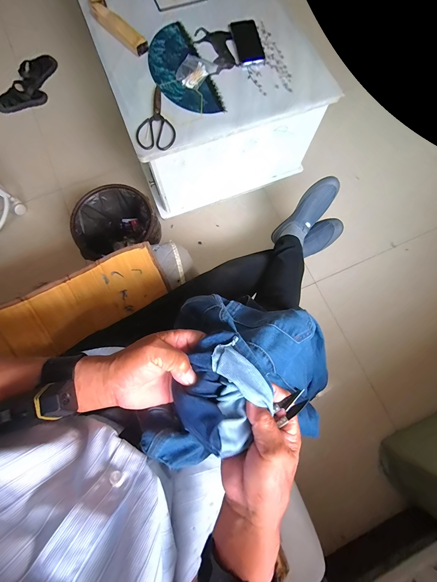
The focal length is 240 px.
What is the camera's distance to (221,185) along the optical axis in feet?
2.873

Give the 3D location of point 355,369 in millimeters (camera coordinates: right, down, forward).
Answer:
(500, 285, 870)

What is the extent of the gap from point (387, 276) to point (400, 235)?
0.650ft

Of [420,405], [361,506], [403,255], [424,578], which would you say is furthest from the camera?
[403,255]

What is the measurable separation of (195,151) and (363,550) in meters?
1.324

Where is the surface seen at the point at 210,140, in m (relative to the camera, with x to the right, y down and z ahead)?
(-0.021, -0.408, 0.647)

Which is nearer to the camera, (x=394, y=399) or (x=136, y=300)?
(x=136, y=300)

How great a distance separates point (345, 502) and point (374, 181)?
129.0 centimetres

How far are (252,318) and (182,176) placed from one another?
22.87 inches

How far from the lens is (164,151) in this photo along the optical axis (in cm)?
62.8

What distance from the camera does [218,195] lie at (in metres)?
0.920

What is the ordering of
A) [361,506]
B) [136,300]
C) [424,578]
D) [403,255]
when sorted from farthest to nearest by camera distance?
[403,255], [361,506], [424,578], [136,300]

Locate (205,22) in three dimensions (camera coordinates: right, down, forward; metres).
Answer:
(-0.040, -0.819, 0.729)

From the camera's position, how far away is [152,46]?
2.304ft

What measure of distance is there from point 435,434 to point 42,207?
5.568 feet

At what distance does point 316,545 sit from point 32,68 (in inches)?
76.87

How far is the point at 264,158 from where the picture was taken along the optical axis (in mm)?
831

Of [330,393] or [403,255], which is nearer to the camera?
[330,393]

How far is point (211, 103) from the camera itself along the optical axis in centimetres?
66.1

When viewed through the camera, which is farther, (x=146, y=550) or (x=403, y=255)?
(x=403, y=255)

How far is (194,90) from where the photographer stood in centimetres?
66.6

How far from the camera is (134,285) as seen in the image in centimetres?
54.6

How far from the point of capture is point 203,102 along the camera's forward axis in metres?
0.658
